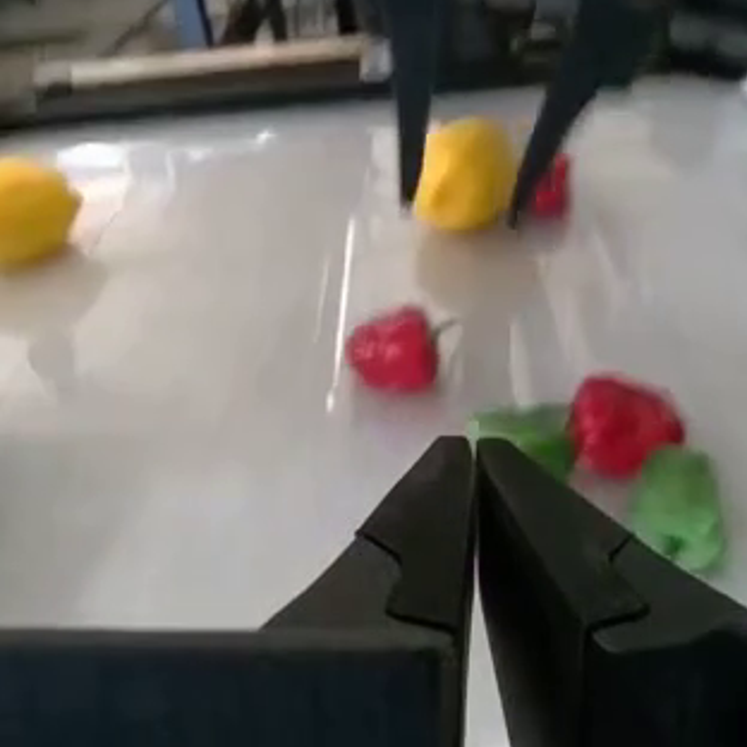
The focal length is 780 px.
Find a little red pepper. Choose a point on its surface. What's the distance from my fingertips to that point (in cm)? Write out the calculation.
Where the fingertips would meet: at (479, 478), depth ≈ 11.0 cm
Little red pepper: at (623, 420), depth ≈ 23.5 cm
Ahead = object depth - fingertip depth = 23.5 - 11.0 = 12.5 cm
Right of the fingertips ≈ 5.5 cm
Down from the fingertips ≈ 0.5 cm
Distance = √(ahead² + right² + down²) = √(12.5² + 5.5² + 0.5²) = 13.7 cm
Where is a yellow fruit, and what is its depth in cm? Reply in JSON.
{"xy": [5, 204], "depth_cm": 38.2}
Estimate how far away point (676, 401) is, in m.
0.272
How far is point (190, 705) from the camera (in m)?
0.035
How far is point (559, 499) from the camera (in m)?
0.083
